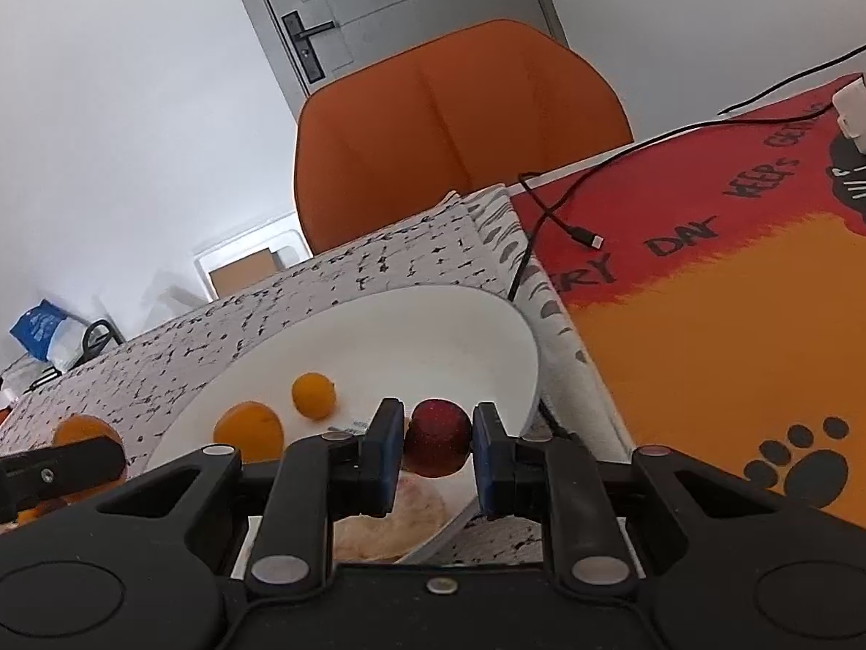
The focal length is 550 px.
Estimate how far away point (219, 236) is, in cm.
172.6
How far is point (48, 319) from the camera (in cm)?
164.6
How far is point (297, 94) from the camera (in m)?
1.56
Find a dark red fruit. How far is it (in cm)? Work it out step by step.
Location: (438, 432)
Edge pixels: (437, 399), (437, 478)
Apparent size = 478 - 399 = 79 px
Actual size ≈ 1.9 cm
Depth = focal length × actual size / apparent size = 550 × 1.9 / 79 = 13.2 cm
